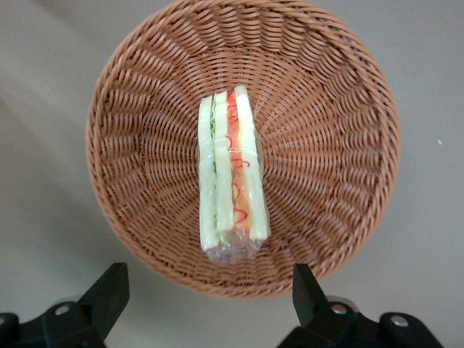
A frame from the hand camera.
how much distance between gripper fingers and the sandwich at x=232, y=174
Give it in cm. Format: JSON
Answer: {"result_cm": 8.2}
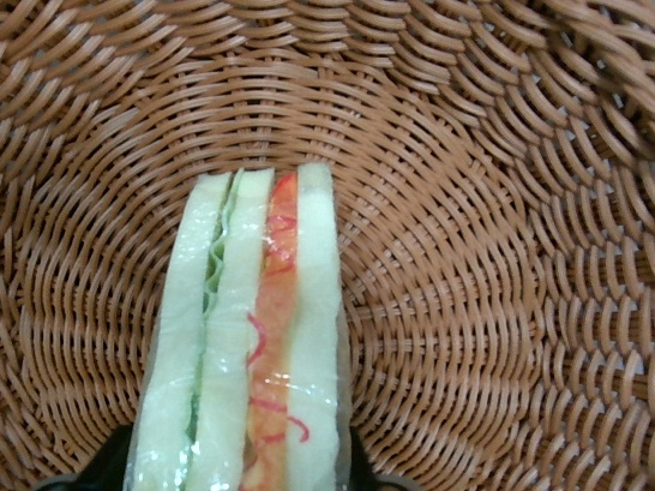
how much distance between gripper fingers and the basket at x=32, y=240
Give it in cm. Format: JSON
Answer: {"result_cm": 11.8}
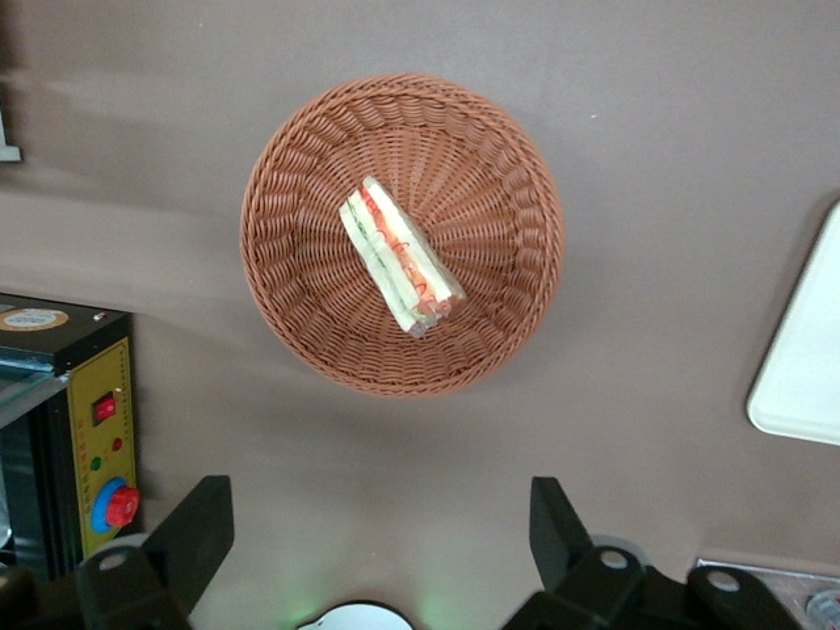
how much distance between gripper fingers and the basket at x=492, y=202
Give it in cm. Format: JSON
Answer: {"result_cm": 37.1}
